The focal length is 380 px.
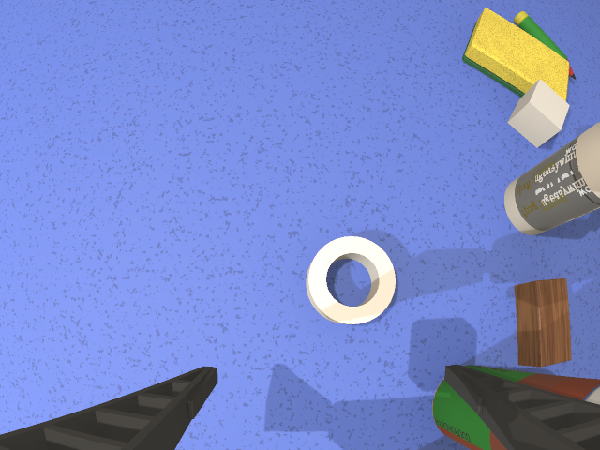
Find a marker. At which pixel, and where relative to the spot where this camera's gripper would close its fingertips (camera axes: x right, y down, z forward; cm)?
(538, 34), offset (23.0, -25.9, 15.5)

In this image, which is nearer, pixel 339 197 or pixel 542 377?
pixel 542 377

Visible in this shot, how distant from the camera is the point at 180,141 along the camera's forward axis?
25.6 centimetres

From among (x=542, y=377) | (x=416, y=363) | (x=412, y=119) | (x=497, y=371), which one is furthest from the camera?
(x=412, y=119)

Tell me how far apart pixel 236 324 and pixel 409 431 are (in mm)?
132

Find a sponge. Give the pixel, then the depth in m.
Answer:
(514, 56), 0.274 m

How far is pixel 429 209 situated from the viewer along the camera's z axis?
256 millimetres

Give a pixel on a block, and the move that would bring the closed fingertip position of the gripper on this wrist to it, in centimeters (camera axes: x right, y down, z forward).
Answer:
(543, 322), offset (14.8, 0.3, 6.4)

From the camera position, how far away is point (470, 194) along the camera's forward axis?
0.857 ft

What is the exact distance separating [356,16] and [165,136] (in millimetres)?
195

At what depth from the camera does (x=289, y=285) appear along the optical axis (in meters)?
0.24

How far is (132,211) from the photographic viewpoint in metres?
0.24

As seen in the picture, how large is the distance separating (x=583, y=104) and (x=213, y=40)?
0.36 m

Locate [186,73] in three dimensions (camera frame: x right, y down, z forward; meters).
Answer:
(-0.090, -0.118, 0.272)

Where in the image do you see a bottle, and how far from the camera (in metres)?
(592, 170), 0.168 metres

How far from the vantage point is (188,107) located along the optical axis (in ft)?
0.87

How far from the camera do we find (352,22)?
297 millimetres

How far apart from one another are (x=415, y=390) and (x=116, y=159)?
0.26m

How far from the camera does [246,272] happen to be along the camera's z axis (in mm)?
236

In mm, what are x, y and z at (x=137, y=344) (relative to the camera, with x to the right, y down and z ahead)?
(-104, 76, 219)

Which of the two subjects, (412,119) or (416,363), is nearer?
(416,363)
